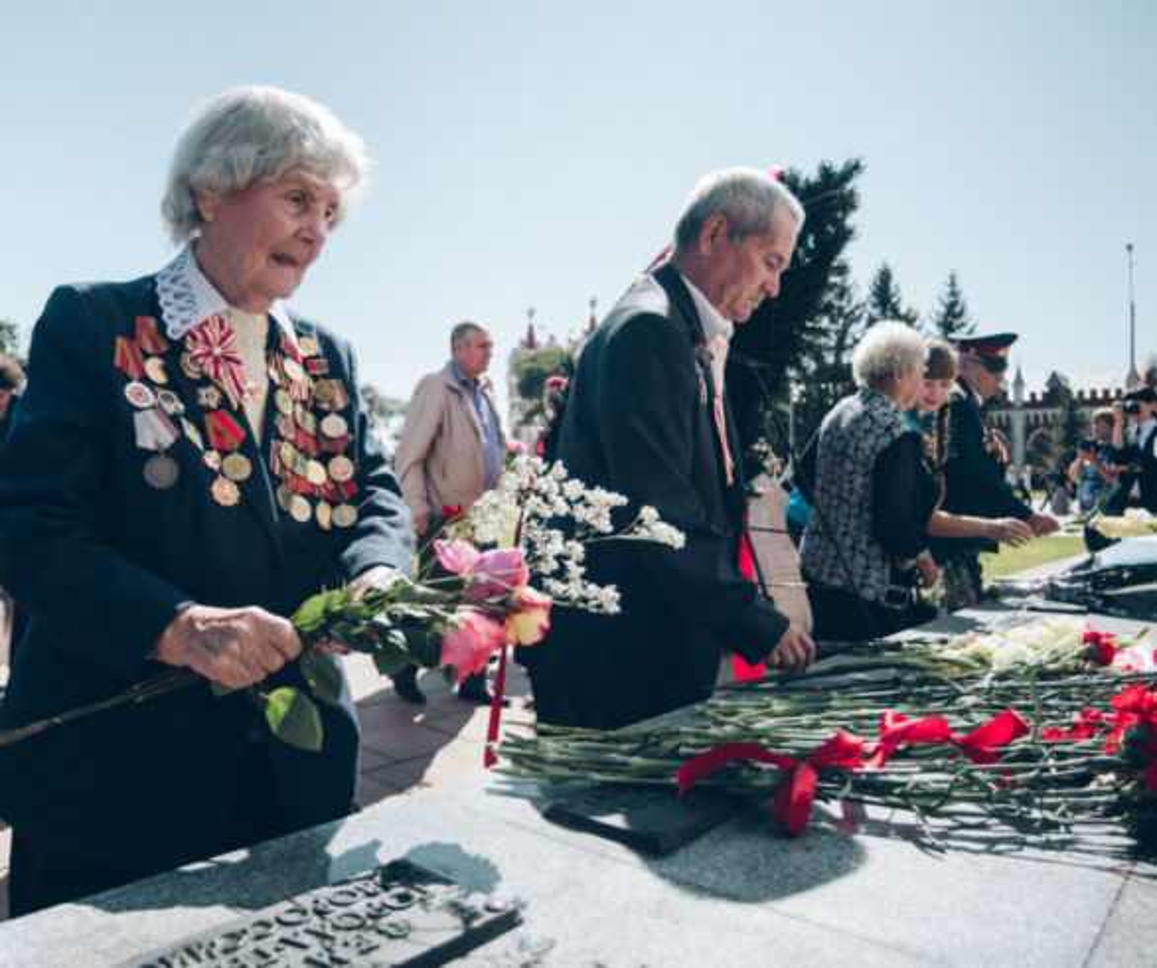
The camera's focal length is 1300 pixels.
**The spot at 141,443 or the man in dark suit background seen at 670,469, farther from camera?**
man in dark suit background seen at 670,469

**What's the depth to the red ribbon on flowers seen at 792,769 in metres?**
1.78

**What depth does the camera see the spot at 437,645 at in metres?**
1.52

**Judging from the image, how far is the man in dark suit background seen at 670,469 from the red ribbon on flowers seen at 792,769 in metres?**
0.59

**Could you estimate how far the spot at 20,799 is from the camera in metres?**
1.71

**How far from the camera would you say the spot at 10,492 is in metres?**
1.63

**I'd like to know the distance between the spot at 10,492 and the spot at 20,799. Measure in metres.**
0.41

